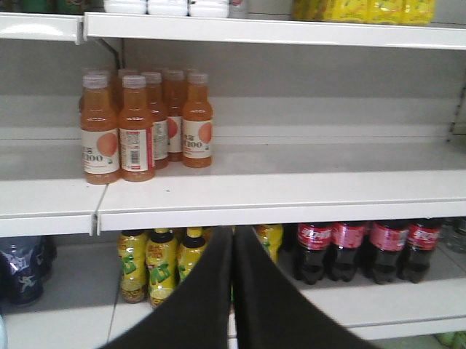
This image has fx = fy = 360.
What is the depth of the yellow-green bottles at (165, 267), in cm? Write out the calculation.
True size: about 5.8 cm
Edges: (148, 267), (176, 267)
Apparent size = 176 - 148 = 28 px
Distance from the camera = focal length * true size / apparent size = 360 * 5.8 / 28 = 74.6 cm
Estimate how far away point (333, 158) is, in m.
0.873
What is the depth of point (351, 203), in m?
0.659
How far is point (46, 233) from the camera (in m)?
0.571
